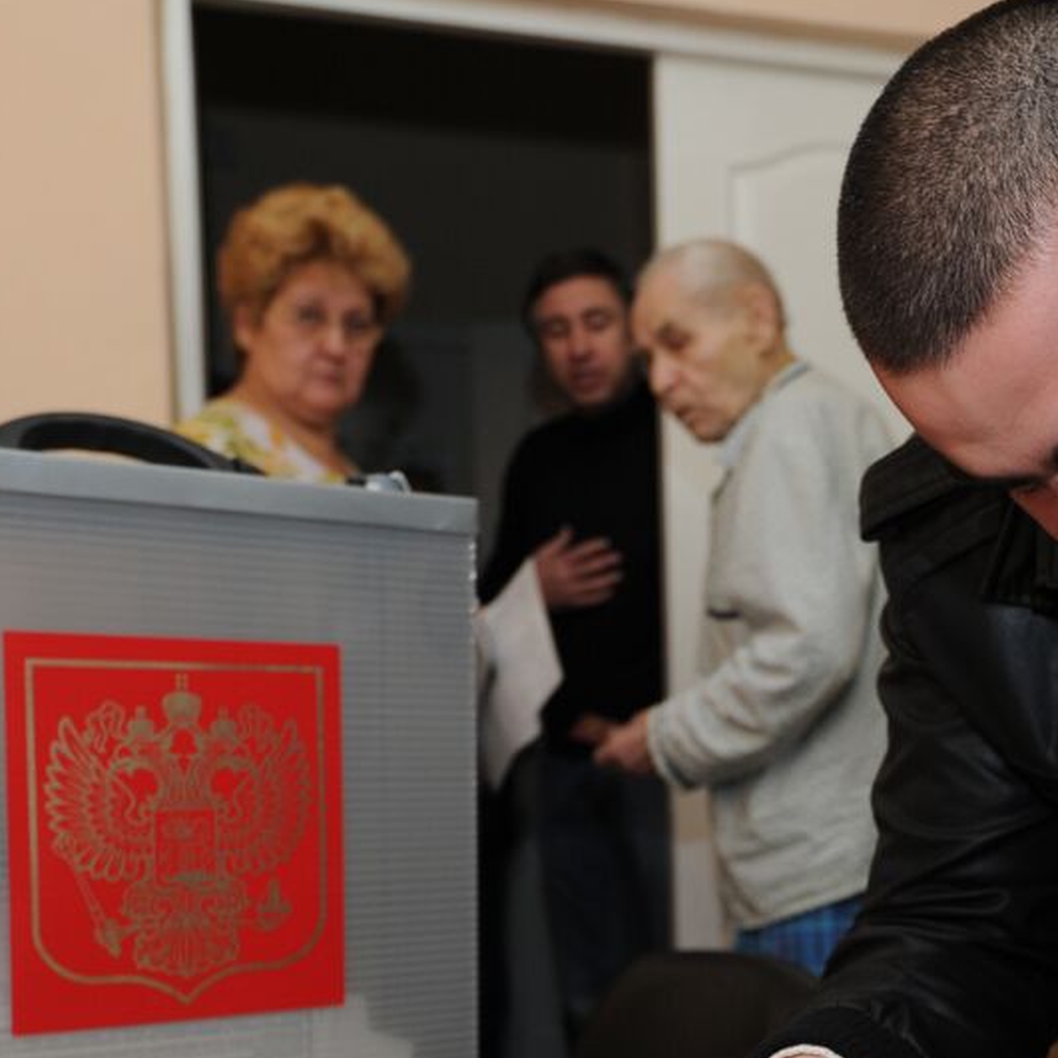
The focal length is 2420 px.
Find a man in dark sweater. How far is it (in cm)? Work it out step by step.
Pixel: (594, 624)
Edges: (576, 250), (594, 1009)
Apparent size = sqrt((594 - 576)^2 + (1009 - 250)^2) = 759 px
Physical size ≈ 107.9 cm
Depth = focal length * physical size / apparent size = 2420 * 107.9 / 759 = 344.0 cm
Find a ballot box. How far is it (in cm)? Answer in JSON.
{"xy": [88, 813], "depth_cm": 135.8}
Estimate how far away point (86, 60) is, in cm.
313.0
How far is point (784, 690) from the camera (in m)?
2.741
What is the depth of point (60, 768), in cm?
134.9
